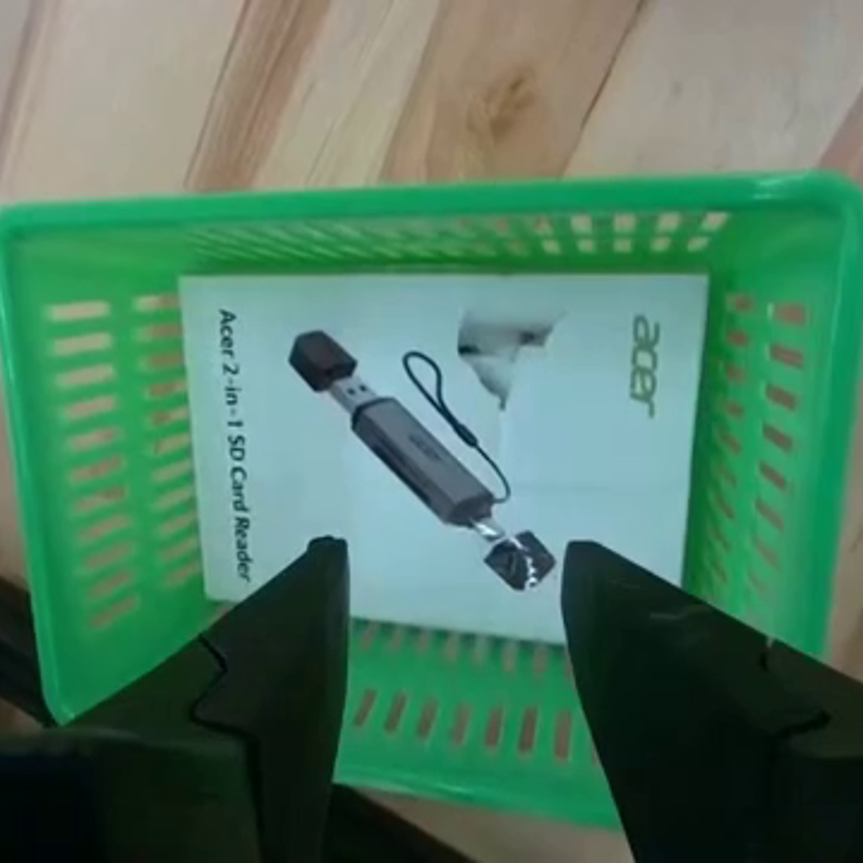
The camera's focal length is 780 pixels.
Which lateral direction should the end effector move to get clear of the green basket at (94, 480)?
Right.
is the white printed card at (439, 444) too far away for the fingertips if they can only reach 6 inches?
No.
